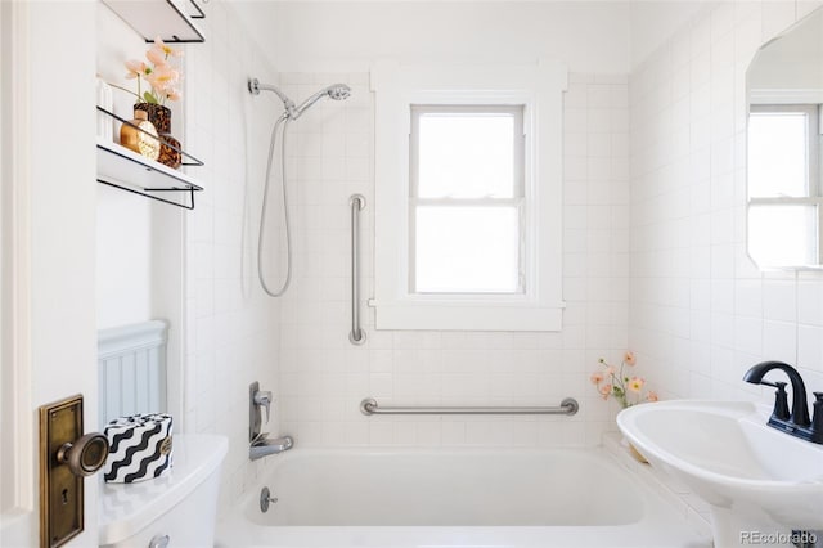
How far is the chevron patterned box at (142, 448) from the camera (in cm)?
96.2
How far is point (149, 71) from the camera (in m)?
1.10
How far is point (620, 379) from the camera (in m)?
2.14
